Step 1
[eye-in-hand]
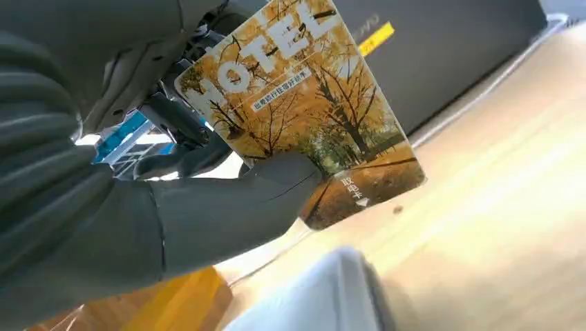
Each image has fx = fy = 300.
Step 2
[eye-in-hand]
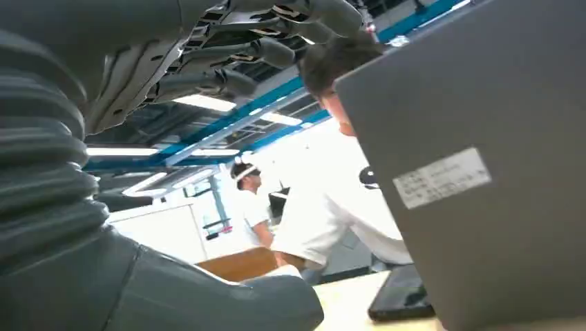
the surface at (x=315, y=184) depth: 29.0 inches.
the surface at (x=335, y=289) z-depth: 20.3 inches.
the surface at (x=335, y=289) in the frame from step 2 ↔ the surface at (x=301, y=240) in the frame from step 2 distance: 8.5 inches.
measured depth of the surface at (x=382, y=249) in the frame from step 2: 28.2 inches.
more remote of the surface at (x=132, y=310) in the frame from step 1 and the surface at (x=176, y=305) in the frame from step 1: The surface at (x=176, y=305) in the frame from step 1.
